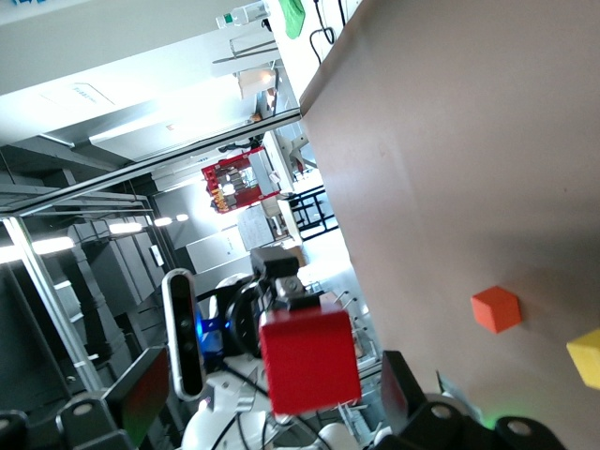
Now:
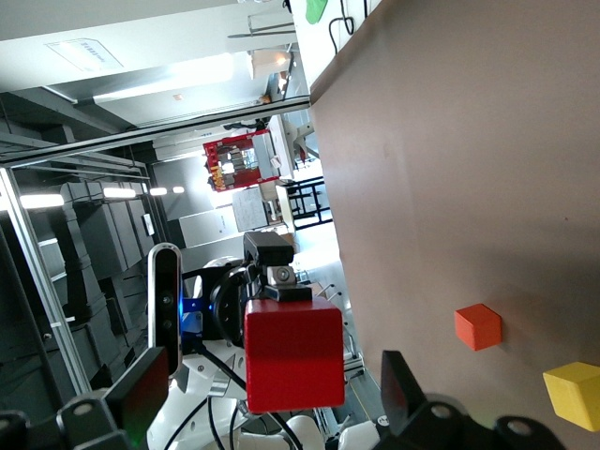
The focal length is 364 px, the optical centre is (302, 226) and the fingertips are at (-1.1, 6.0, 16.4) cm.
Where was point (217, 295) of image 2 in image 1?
[232, 313]
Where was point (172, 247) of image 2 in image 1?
[183, 273]
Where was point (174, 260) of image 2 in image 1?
[187, 284]
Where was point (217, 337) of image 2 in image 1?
[238, 352]
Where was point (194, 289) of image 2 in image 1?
[210, 309]
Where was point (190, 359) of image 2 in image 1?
[214, 377]
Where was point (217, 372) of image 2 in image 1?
[242, 387]
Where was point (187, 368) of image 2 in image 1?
[212, 387]
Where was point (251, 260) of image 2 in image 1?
[260, 275]
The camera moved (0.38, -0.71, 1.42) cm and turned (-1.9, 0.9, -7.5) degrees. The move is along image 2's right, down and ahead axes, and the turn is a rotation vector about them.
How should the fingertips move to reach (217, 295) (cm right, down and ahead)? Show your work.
Match in image 1: (232, 313)
Lens distortion: small
With the camera's turn undone = (232, 313) rotated by (1.9, -0.9, 7.5) degrees = (217, 290)
Disparity in y = 290 - 295 = -5 px, too small to triangulate
Depth ≈ 33.2 cm
Right of the camera = (x - centre x) * depth / focal length = (217 - 302) * 33.2 / 364 = -7.8 cm
Down from the camera = (y - centre y) * depth / focal length = (295 - 226) * 33.2 / 364 = 6.3 cm
Offset = (right, down, depth) - fingertips = (-7.8, 6.3, 33.2) - (-1.1, 6.0, 16.4) = (-6.7, 0.3, 16.8) cm
Would closing now pinch that exact spot? no
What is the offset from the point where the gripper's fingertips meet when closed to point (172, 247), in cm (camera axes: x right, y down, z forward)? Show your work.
Match in image 1: (183, 273)
Lens distortion: small
With the camera's turn undone = (183, 273) rotated by (1.9, -0.9, 7.5) degrees = (173, 245)
Disparity in y = 245 - 247 = -2 px, too small to triangulate
Depth ≈ 33.1 cm
Right of the camera = (x - centre x) * depth / focal length = (172 - 302) * 33.1 / 364 = -11.8 cm
Down from the camera = (y - centre y) * depth / focal length = (247 - 226) * 33.1 / 364 = 1.9 cm
Offset = (right, down, depth) - fingertips = (-11.8, 1.9, 33.1) - (-1.1, 6.0, 16.4) = (-10.7, -4.1, 16.7) cm
Would closing now pinch that exact spot? no
